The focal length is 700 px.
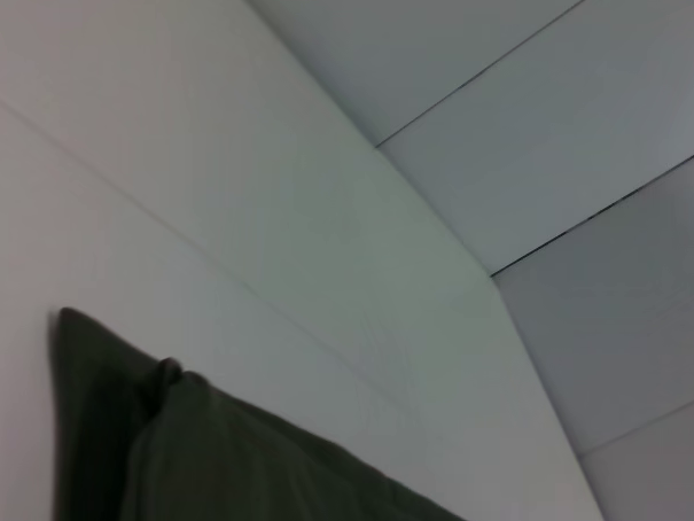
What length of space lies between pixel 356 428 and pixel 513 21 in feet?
2.353

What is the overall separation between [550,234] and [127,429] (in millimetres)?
1069

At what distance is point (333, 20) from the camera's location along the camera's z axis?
93.1 centimetres

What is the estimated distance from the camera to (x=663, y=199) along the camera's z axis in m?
1.158

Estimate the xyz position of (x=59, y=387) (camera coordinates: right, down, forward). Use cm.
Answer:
(-10.6, 4.7, 26.0)

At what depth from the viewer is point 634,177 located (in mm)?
1183

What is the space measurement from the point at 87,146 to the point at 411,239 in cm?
58.3

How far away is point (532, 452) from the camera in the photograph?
80.8 cm

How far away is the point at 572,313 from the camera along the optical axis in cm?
115.2

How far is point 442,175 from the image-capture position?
3.696 feet

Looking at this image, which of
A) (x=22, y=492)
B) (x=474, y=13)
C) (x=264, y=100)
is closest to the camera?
(x=22, y=492)

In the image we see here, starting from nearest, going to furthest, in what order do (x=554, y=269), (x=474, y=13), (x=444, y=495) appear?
(x=444, y=495), (x=474, y=13), (x=554, y=269)

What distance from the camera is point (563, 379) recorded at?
1106 millimetres

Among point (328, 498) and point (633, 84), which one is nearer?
point (328, 498)

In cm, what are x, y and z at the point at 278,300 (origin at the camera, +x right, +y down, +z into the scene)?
(-4.6, 2.6, 46.4)

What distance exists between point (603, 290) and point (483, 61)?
0.421 m

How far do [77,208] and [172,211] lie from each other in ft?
0.264

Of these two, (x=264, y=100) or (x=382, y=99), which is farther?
(x=382, y=99)

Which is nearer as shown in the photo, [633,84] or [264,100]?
[264,100]

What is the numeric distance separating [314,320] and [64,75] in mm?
223

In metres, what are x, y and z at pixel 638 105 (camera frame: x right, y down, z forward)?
(0.451, -0.241, 1.096)

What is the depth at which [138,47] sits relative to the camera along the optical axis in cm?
50.6

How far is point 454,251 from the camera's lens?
1133 millimetres
